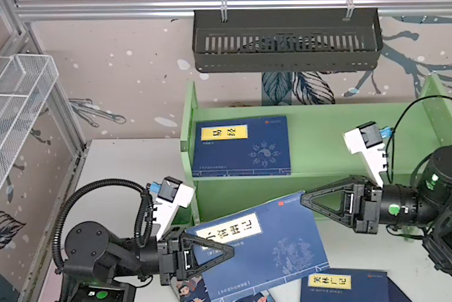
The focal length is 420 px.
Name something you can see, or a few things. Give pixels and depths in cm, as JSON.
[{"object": "dark hanging perforated basket", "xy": [246, 40], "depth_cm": 107.7}]
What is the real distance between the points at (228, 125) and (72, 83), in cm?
52.1
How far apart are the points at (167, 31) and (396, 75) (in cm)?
59.5
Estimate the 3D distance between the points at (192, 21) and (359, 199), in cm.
56.2
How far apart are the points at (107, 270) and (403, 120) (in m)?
0.447
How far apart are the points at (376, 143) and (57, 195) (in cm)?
94.0
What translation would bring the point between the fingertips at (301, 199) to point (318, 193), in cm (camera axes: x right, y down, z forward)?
2.3, -1.0, -1.1
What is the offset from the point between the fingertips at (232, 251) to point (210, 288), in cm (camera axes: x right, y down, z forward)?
-3.3, 5.4, -0.4
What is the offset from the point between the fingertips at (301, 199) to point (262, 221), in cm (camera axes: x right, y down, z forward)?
-5.6, 3.3, 0.8
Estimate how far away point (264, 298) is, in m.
0.898
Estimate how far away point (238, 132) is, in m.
0.838
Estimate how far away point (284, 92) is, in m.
1.155
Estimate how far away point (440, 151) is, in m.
0.538
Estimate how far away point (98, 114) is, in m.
1.197
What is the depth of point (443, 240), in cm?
54.9
